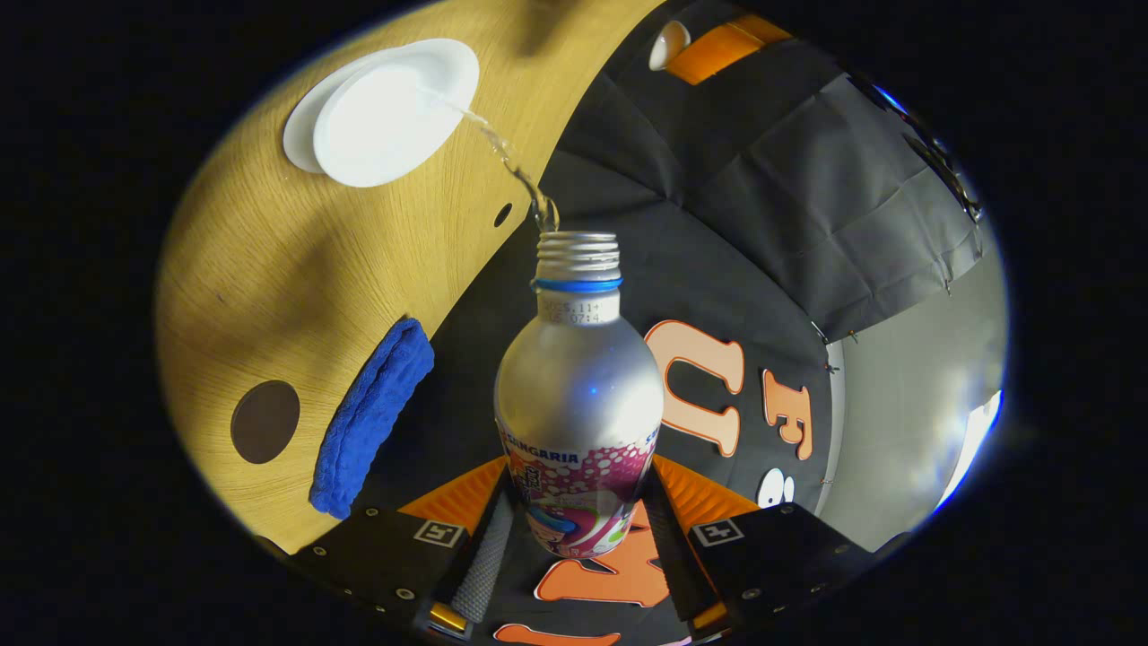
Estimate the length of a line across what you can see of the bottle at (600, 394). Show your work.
Actual span ≈ 5.7 cm
Endpoints: (494, 394), (663, 394)
Span in the image = 663 - 494 = 169 px
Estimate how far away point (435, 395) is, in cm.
42.0
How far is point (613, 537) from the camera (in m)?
0.11
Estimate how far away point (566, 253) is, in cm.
8.4
